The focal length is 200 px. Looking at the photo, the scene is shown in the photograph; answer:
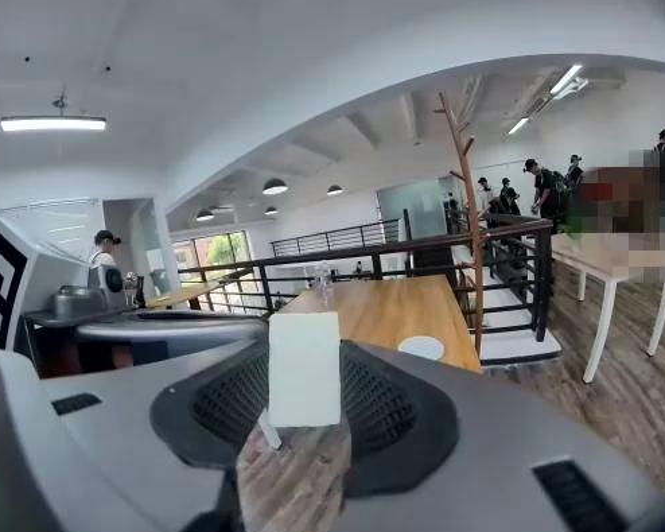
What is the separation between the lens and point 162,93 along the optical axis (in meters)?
1.643

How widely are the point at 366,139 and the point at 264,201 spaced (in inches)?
161.40

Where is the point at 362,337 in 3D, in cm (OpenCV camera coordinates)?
(12.5, 28.9, 81.7)

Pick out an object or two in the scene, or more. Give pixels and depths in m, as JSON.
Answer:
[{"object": "white plate", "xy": [420, 349], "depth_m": 0.660}, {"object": "white flat panel", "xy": [306, 371], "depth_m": 0.100}, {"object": "wooden table", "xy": [393, 310], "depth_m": 0.995}]

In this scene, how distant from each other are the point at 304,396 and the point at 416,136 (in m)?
6.682

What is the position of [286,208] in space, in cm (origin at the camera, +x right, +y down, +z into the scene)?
(-170.6, -214.2, 720.9)

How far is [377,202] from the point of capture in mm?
6199

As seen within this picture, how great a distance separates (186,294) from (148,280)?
7.027 feet

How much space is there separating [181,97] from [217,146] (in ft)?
4.219

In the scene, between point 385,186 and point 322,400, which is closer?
point 322,400

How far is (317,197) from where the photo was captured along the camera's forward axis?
6.747 m

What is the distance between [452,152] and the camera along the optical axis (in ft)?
16.860

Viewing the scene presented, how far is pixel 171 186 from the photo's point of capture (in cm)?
255.1

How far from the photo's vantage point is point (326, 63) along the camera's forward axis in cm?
123.7

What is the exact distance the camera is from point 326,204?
675.9 centimetres

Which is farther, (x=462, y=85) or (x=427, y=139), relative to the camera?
(x=427, y=139)

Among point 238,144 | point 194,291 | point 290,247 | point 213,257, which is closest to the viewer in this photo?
point 238,144

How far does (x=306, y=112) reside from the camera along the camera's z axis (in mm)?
1412
